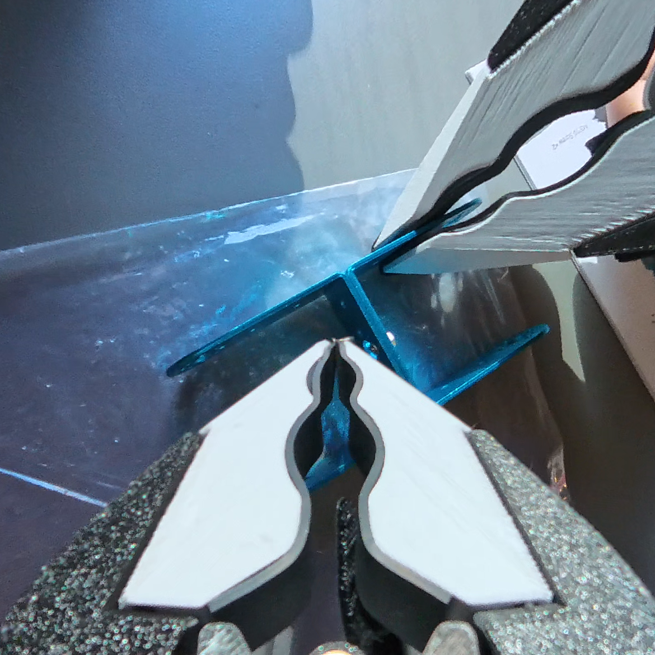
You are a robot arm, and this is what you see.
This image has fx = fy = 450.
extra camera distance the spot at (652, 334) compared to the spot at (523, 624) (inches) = 6.0
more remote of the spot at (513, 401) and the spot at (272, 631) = spot at (513, 401)
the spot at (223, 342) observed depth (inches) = 5.9
